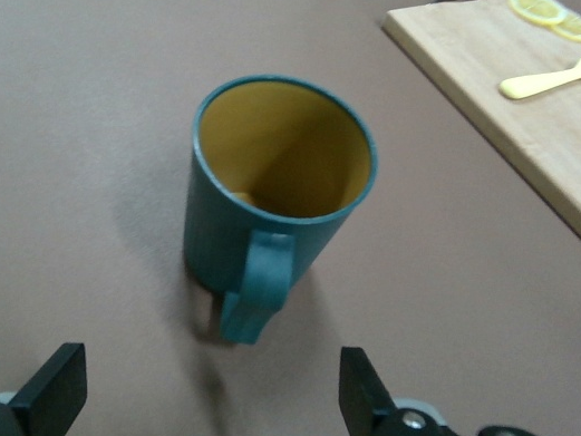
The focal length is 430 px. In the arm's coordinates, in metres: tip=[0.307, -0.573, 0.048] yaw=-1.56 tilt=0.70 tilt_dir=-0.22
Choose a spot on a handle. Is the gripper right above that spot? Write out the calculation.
Handle: pixel (249, 308)
Going straight down, the gripper lands at: (199, 398)
Error right in the image: about 0.013 m
Error up in the image: about 0.022 m
Image right, in the arm's axes = (cos(yaw), sin(yaw)) = (cos(-1.56), sin(-1.56)) = (0.011, -1.000)
Image up, in the arm's axes = (-sin(yaw), cos(yaw)) = (1.000, 0.011)
Move = error right * image right + error up * image up = 0.013 * (0.011, -1.000) + 0.022 * (1.000, 0.011) = (0.022, -0.013) m
New position = tip + move = (0.307, -0.573) + (0.022, -0.013) = (0.329, -0.586) m
Distance to move = sqrt(0.022^2 + (-0.013)^2) = 0.026 m
Lined up (within 0.02 m)? 0.026 >= 0.02, so no
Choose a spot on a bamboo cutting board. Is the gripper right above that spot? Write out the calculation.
Bamboo cutting board: pixel (472, 45)
Going straight down, the gripper lands at: (199, 398)
Error right in the image: about 0.245 m
Error up in the image: about 0.312 m
Image right, in the arm's axes = (cos(yaw), sin(yaw)) = (cos(-1.56), sin(-1.56)) = (0.011, -1.000)
Image up, in the arm's axes = (-sin(yaw), cos(yaw)) = (1.000, 0.011)
Move = error right * image right + error up * image up = 0.245 * (0.011, -1.000) + 0.312 * (1.000, 0.011) = (0.315, -0.242) m
New position = tip + move = (0.307, -0.573) + (0.315, -0.242) = (0.622, -0.815) m
Distance to move = sqrt(0.315^2 + (-0.242)^2) = 0.397 m
Lined up (within 0.02 m)? 0.397 >= 0.02, so no
